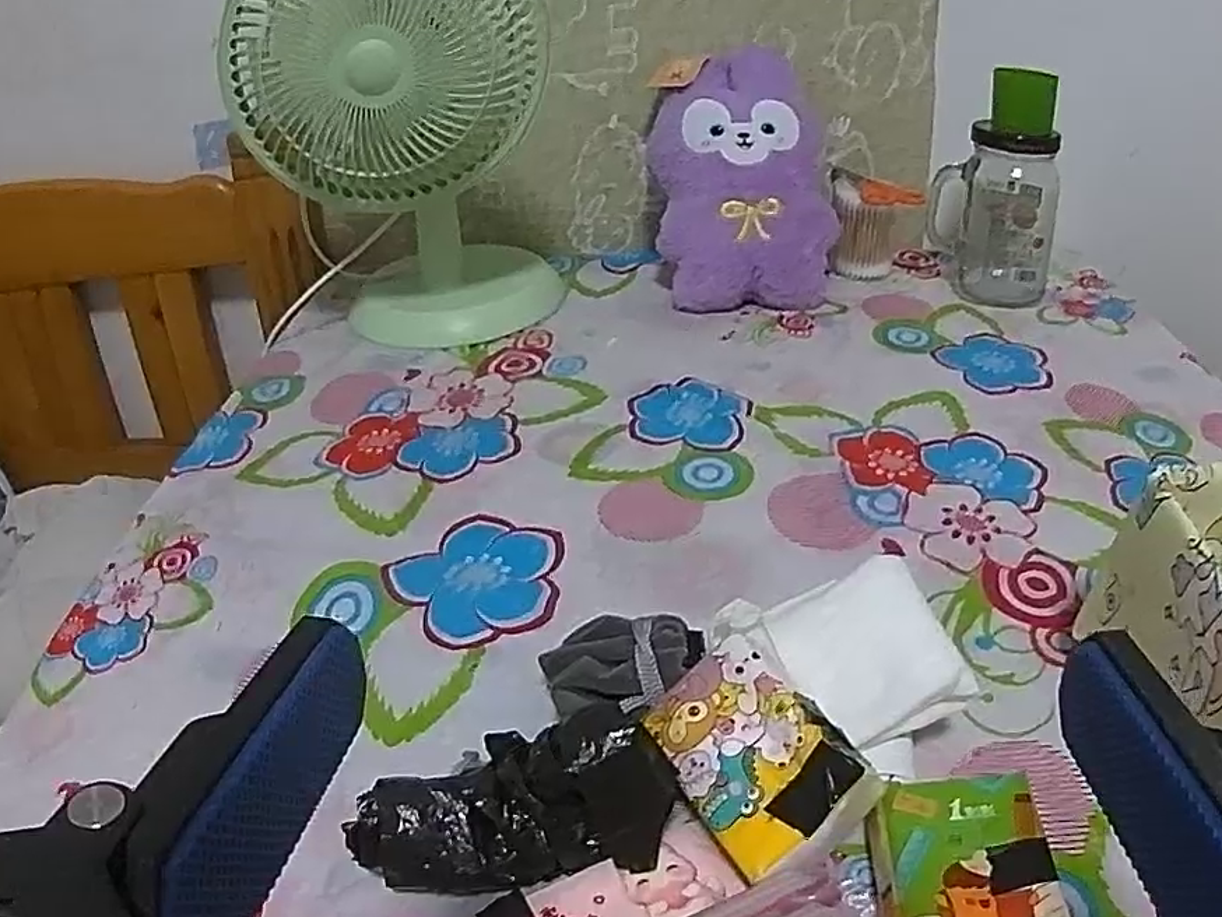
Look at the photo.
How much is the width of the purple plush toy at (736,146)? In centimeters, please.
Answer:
Somewhere near 12.3 centimeters.
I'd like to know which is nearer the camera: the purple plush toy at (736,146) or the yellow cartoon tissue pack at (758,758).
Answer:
The yellow cartoon tissue pack is the nearer one.
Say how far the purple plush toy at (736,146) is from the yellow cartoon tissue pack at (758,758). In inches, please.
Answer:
The distance is about 19.0 inches.
